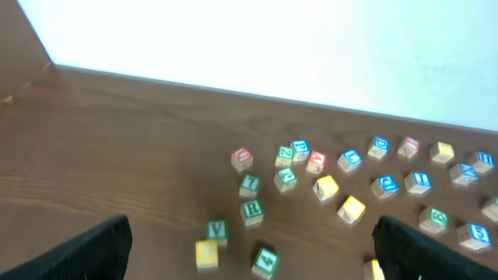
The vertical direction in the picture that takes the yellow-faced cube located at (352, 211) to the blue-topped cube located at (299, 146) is up.
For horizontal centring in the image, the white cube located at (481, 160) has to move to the left.
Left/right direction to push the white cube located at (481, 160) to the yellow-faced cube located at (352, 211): left.
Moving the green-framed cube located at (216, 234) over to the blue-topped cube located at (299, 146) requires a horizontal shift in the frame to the right.
